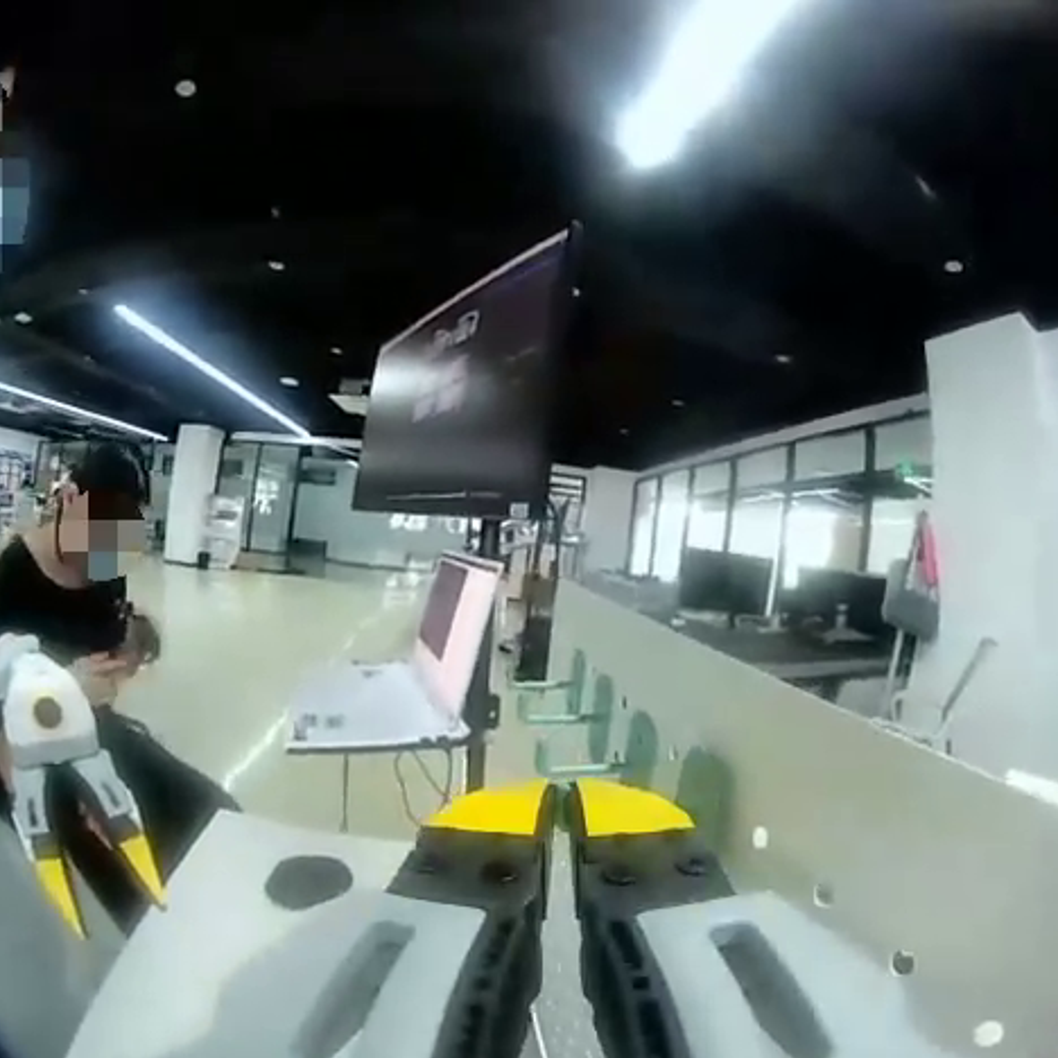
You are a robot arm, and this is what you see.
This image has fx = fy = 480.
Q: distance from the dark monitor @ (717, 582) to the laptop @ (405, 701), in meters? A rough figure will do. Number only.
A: 2.3
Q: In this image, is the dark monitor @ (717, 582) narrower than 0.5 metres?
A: Yep.
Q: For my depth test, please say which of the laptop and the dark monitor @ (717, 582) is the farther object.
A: dark monitor
